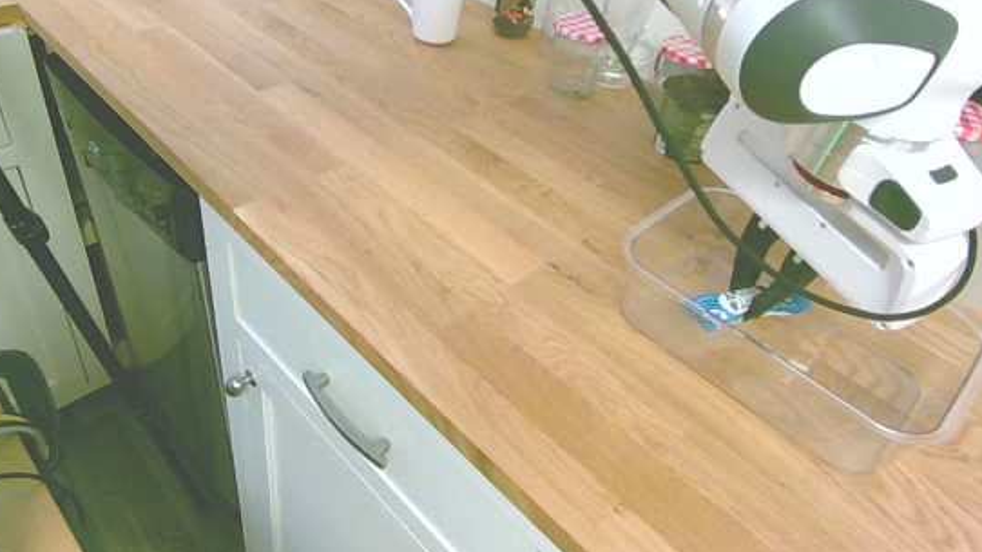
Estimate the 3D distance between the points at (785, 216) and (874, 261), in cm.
7.1
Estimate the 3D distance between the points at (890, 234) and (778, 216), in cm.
9.3
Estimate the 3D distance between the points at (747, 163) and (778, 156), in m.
0.028
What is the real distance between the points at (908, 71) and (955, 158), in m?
0.117
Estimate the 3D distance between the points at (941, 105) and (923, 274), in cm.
10.1
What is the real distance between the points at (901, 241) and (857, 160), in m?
0.057
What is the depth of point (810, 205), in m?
0.497
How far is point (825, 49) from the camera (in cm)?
34.7
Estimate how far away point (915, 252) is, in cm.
42.6
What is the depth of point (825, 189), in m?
0.471
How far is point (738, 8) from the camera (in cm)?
37.5
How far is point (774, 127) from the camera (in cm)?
51.0
